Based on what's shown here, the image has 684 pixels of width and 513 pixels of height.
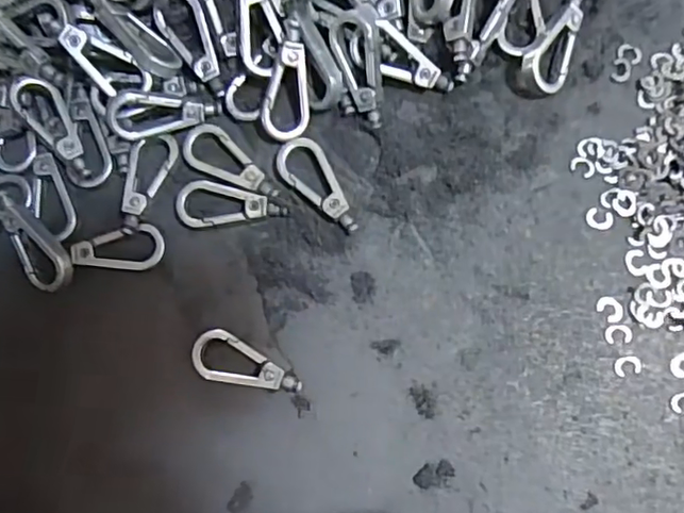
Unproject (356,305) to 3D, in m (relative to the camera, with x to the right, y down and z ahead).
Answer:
(0.005, 0.016, 0.203)

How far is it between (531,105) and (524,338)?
0.077 m

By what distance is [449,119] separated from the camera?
21.0 centimetres

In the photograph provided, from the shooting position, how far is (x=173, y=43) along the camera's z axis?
20.9 centimetres

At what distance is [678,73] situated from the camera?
0.207 meters

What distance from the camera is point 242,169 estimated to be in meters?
0.207

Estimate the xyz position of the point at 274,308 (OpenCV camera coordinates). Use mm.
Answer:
(-22, 17, 205)

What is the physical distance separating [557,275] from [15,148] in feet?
0.619

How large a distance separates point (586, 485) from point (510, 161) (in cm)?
10.5

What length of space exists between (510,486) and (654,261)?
8.4 cm

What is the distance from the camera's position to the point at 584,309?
0.199 m

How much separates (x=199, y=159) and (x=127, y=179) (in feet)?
0.082

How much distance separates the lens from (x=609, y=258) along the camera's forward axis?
0.200 metres

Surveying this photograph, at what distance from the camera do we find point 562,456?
0.193 m

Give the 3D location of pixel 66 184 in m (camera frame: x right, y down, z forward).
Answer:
(-0.094, -0.024, 0.210)

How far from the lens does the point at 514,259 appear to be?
202 mm

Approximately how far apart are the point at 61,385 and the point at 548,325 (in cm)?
16.2

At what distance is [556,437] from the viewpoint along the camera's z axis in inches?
7.62
